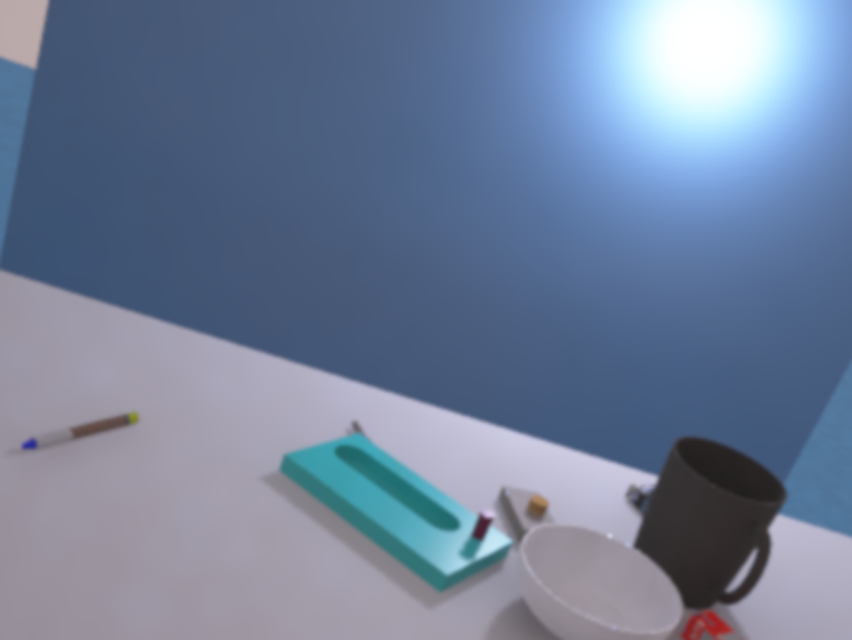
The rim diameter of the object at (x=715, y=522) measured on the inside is 9 cm.
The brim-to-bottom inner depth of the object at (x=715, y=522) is 10 cm.
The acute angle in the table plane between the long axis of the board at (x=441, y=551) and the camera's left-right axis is 38°.
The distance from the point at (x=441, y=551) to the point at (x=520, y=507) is 12 cm.
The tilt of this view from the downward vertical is 70°.
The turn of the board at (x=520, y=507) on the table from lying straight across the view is 78°.
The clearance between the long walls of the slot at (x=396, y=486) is 3 cm.
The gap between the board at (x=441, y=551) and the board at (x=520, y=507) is 3 cm.
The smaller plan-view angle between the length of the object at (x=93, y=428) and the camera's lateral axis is 55°.
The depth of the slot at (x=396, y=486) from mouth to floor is 1 cm.
